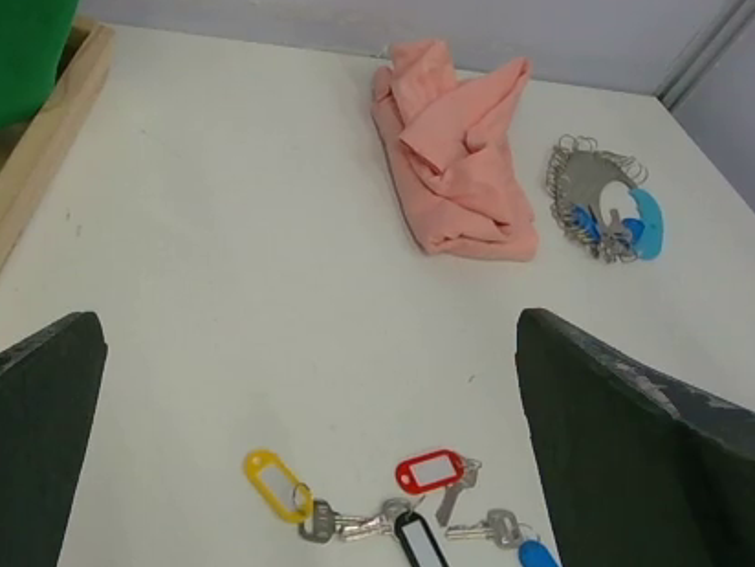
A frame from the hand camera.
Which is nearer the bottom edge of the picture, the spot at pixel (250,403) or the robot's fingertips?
The spot at pixel (250,403)
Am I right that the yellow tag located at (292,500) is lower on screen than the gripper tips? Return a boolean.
True
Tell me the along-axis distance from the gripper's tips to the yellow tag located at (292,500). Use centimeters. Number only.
6.2
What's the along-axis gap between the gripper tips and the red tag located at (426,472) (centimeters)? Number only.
9.0
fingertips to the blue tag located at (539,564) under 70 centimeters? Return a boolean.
True
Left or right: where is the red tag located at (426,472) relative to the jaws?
right
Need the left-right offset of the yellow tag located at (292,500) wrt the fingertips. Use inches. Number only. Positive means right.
-0.4
